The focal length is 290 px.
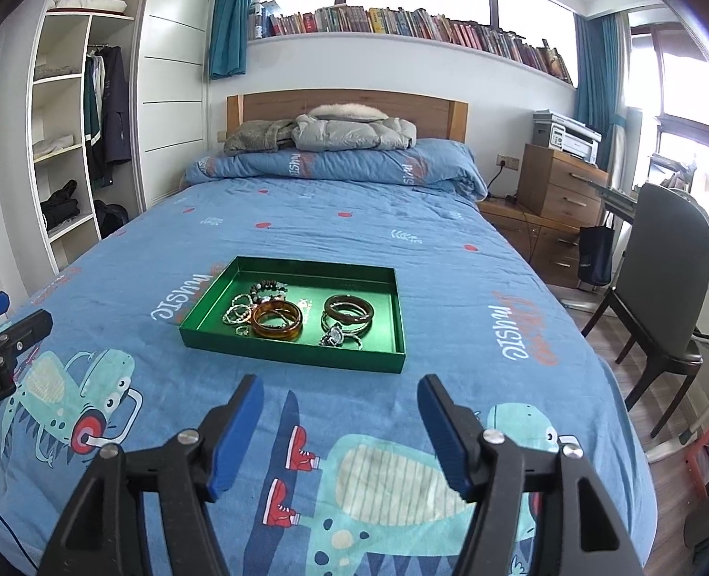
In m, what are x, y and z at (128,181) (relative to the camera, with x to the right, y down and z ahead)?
(-1.279, -0.634, 1.223)

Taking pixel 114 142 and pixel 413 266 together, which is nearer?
pixel 413 266

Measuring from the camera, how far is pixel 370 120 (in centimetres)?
136.9

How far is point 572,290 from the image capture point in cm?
161.6

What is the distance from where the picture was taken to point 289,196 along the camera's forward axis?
3.464 feet

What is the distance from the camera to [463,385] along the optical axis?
33.7 cm

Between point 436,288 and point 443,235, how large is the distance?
1.066 ft

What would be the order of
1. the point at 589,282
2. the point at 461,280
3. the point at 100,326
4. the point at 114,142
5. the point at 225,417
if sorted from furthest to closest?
the point at 589,282 > the point at 114,142 > the point at 461,280 > the point at 100,326 > the point at 225,417

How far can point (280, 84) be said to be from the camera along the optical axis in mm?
1542

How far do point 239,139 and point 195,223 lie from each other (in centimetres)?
75.8

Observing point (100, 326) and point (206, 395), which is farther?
point (100, 326)

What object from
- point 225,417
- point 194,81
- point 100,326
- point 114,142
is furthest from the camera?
point 194,81

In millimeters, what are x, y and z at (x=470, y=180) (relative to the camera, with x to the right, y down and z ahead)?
(577, -536, 1308)

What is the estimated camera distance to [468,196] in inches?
53.05

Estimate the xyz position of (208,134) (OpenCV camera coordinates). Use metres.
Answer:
(-1.055, -1.146, 1.743)

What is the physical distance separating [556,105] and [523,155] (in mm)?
508

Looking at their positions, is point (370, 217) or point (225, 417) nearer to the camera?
point (225, 417)

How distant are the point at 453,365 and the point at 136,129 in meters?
1.77

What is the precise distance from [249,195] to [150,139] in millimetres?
891

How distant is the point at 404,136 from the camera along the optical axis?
4.317ft

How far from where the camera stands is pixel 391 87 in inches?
59.63

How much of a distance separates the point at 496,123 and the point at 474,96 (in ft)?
0.74

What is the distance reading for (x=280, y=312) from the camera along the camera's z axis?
17.23 inches
